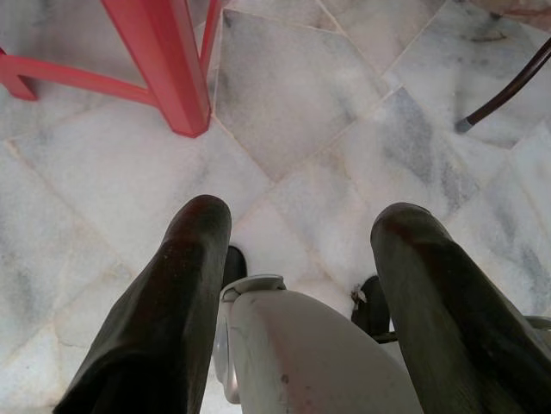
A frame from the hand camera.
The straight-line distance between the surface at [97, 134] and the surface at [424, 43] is 66.3 cm.
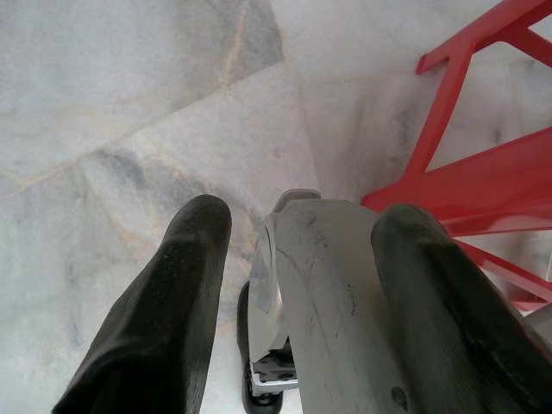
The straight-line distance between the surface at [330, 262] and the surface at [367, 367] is 4.4 cm.
